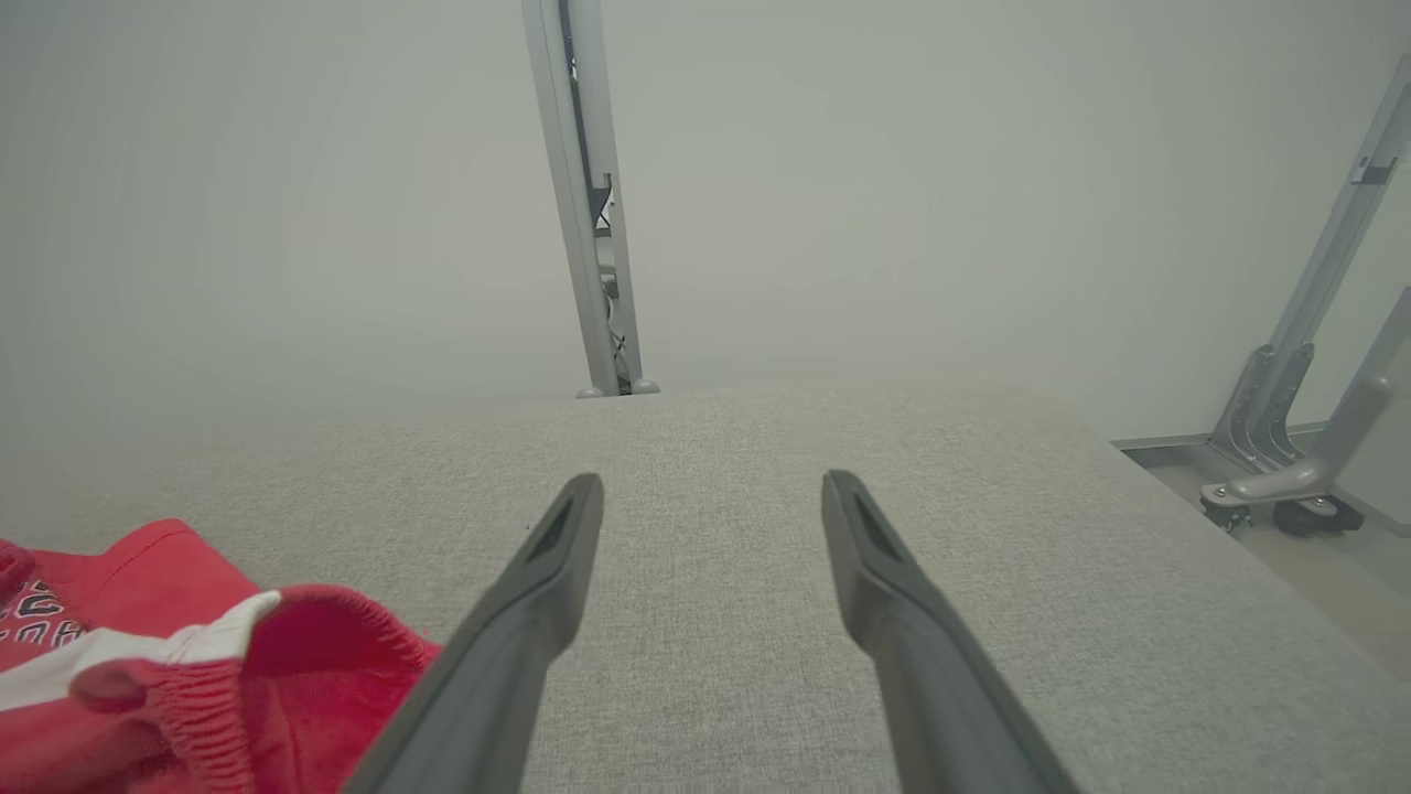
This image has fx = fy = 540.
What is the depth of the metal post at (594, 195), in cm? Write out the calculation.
Physical size ~ 7.6 cm
Edge pixels: (556, 201), (621, 192)
Size in pixels = sqrt((621 - 556)**2 + (201 - 192)**2) = 66 px
Distance = focal length * physical size / size in pixels = 540 * 7.6 / 66 = 62.2 cm
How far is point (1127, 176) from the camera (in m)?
0.653
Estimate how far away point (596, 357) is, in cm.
73.5
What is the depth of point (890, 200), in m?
0.657
